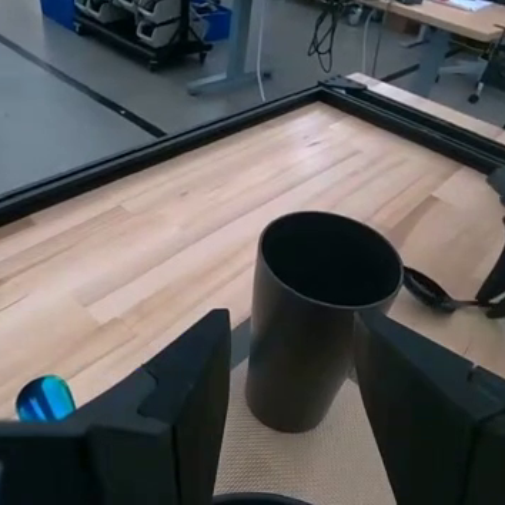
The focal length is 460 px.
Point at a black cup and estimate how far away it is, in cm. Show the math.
Pixel: (327, 261)
Edge pixels: (311, 428), (335, 214)
Apparent size = √((335 - 311)² + (428 - 214)²) = 215 px
Actual size ≈ 14.1 cm
Distance from the camera = focal length × actual size / apparent size = 460 × 14.1 / 215 = 30.2 cm
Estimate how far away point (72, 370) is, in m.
0.318
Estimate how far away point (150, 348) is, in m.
0.341
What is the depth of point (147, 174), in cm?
51.8
